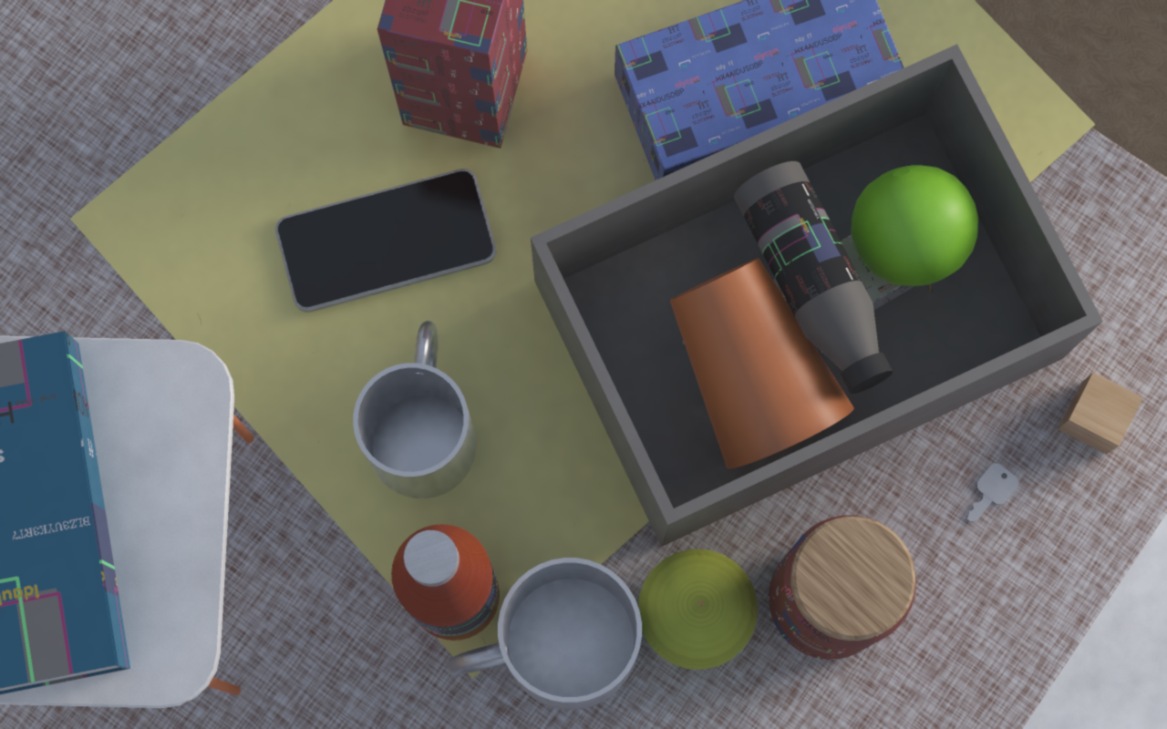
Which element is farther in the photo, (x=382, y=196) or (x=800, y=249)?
(x=382, y=196)

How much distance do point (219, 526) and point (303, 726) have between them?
24.8cm

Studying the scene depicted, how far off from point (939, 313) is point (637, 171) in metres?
0.23

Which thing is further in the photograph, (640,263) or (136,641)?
(640,263)

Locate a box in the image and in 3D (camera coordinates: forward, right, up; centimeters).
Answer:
(455,64), at (138.2, -7.9, 18.5)

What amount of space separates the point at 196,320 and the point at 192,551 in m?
0.29

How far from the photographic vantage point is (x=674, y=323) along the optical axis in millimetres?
1514

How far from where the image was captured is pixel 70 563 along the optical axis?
4.029ft

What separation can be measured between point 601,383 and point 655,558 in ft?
0.52

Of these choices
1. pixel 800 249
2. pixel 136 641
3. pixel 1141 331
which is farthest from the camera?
pixel 1141 331

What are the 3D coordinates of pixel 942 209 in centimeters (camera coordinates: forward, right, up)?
(140.8, 22.5, 9.8)

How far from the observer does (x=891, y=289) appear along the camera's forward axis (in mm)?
1479

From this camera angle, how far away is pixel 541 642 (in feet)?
4.83

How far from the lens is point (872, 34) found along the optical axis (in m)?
1.49

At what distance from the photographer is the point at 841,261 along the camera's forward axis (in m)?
1.41

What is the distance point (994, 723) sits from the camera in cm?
146.6

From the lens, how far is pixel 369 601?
1.48 metres

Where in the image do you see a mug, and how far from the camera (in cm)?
[416, 425], 150.0 cm

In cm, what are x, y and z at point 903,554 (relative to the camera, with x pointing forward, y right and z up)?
(134.2, 19.2, -11.4)
